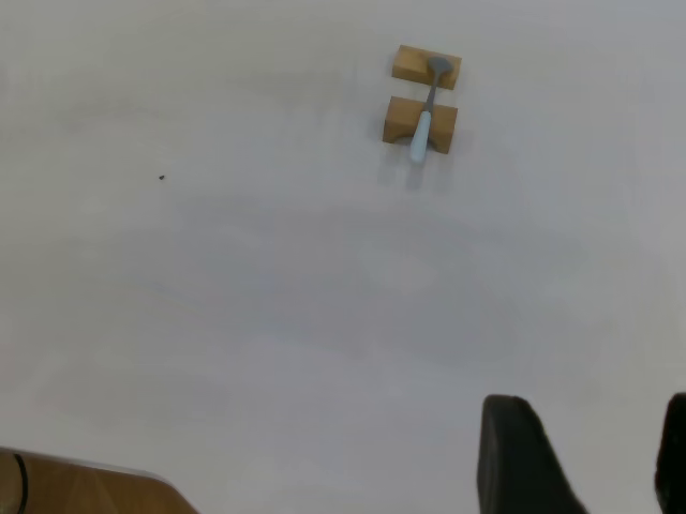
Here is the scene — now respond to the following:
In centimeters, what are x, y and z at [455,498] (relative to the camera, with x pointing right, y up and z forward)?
(7.9, -15.9, 44.4)

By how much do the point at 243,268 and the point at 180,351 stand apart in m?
0.083

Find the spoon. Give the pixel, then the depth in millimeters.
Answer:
(424,120), 563 millimeters

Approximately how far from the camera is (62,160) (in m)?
0.566

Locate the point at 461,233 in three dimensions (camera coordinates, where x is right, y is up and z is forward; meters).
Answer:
(0.103, 0.024, 0.544)

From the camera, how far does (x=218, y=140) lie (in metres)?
0.582

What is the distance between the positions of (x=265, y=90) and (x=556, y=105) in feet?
0.896

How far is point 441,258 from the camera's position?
20.96 inches

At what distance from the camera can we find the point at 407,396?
477 millimetres

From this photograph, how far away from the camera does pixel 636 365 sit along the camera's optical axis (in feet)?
1.622

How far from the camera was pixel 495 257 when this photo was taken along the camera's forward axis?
53.5cm

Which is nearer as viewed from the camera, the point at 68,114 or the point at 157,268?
the point at 157,268

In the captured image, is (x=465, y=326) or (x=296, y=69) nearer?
(x=465, y=326)

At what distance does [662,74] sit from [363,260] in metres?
0.363

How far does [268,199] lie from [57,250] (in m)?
0.173

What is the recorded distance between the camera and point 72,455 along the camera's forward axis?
0.448 m

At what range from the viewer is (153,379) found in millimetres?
476

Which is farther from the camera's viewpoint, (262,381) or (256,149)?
(256,149)
